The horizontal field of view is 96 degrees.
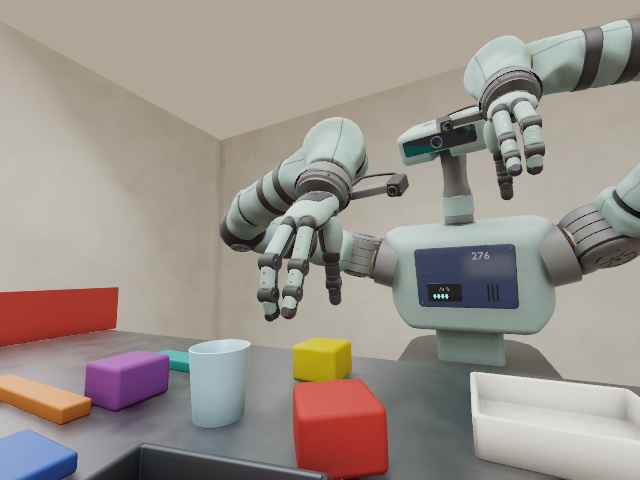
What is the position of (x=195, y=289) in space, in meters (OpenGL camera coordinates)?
(-1.748, -0.695, -4.064)

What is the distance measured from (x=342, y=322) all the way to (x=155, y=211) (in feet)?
8.83

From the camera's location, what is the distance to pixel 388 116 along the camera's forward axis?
3.48 meters

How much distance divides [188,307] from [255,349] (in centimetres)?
378.0

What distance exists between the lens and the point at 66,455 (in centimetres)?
22.8

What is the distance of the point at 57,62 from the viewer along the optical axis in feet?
9.26

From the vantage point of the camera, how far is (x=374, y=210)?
343.9 cm

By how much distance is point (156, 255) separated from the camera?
3.58 meters

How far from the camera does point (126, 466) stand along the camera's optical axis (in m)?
0.20

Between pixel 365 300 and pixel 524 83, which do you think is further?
pixel 365 300

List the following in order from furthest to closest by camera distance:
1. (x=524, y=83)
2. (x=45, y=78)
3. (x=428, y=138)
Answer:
(x=45, y=78), (x=428, y=138), (x=524, y=83)

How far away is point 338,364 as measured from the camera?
407mm

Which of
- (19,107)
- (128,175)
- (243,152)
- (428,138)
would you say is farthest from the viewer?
(243,152)

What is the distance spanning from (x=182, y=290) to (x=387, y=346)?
2722 millimetres

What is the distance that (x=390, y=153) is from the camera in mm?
3422

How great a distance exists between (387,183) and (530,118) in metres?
0.14

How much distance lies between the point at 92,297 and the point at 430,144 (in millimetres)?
1016

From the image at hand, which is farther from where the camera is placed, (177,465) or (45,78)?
(45,78)

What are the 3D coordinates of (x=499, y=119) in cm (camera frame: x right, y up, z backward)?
(17.3, 11.6, -27.9)

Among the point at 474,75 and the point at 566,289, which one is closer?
the point at 474,75

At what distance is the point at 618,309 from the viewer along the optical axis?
7.917 feet

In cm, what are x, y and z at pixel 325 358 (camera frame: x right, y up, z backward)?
(0.8, -16.5, -40.3)

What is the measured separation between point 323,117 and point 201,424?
13.239ft
